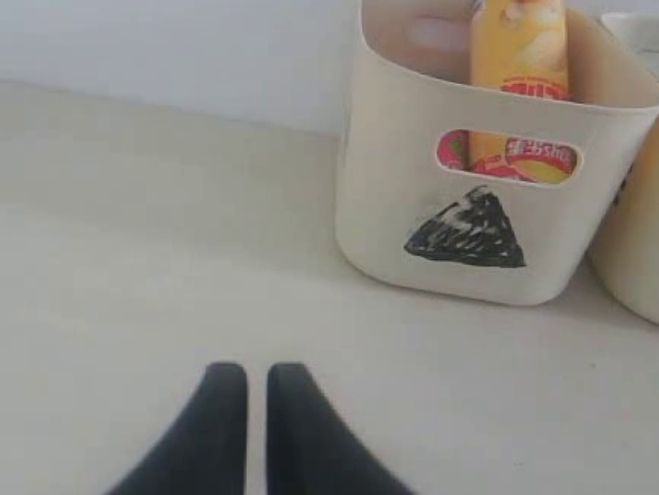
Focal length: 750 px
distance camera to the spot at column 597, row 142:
34.2 cm
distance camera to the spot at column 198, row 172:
51.0 cm
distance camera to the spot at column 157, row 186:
48.0 cm
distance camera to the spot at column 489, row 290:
41.9 cm
